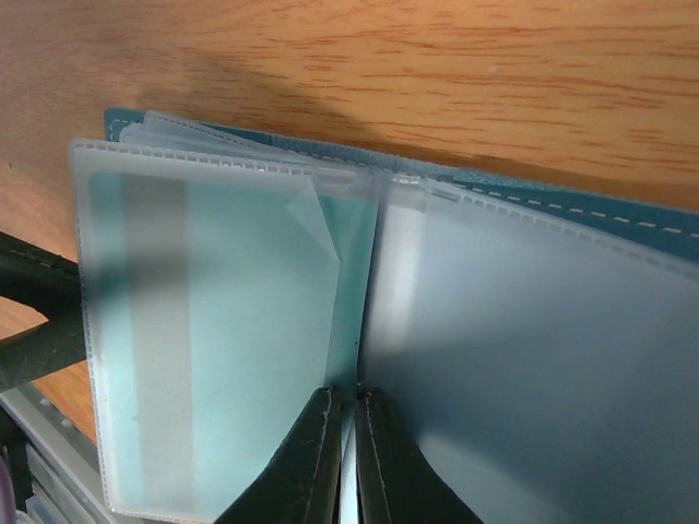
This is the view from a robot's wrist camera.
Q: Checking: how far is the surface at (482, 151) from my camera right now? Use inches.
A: 2.9 in
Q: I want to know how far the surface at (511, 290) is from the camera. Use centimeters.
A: 7.1 cm
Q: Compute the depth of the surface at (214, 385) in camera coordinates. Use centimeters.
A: 10.0 cm
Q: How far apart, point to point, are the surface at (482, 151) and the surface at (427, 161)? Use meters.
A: 0.010 m
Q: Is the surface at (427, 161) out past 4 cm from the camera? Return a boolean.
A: true
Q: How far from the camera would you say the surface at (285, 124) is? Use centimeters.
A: 9.6 cm
